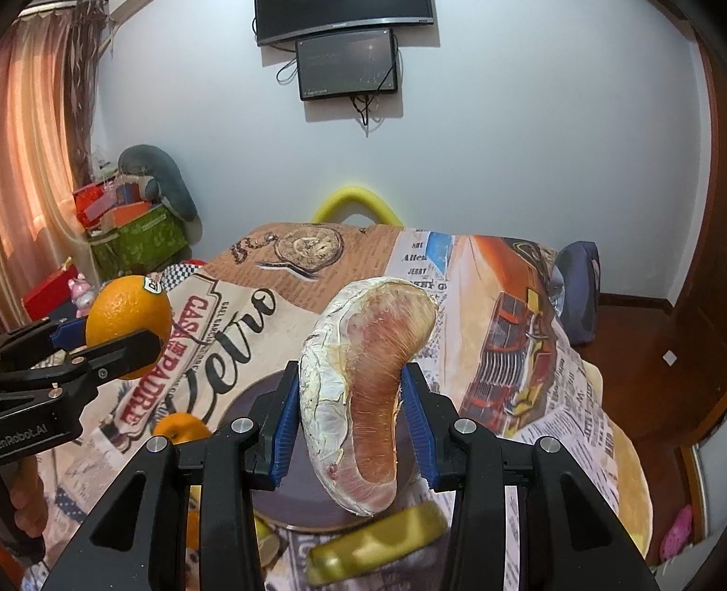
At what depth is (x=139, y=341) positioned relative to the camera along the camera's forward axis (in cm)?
11.0

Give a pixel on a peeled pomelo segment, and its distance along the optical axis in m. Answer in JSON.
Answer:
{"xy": [364, 403], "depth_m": 0.103}

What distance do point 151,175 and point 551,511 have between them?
66.89 inches

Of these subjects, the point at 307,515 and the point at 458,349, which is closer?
the point at 307,515

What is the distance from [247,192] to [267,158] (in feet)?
0.667

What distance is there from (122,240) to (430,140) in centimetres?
146.6

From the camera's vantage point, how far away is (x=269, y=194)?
1291 millimetres

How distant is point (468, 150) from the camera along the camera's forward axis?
1045 mm

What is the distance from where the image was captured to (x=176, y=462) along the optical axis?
0.192 feet

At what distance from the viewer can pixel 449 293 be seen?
0.428 metres

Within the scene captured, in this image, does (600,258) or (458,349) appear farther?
(600,258)

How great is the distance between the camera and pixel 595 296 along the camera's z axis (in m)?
0.999

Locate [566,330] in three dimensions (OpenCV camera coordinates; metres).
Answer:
(0.874, 0.143, 1.025)

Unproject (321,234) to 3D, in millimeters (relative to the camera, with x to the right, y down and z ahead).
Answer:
(-84, -122, 570)

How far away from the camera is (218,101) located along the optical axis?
104.1 centimetres

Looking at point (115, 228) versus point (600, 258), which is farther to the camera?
point (600, 258)

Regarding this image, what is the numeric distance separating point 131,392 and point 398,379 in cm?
35.9

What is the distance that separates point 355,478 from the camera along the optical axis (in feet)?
0.291
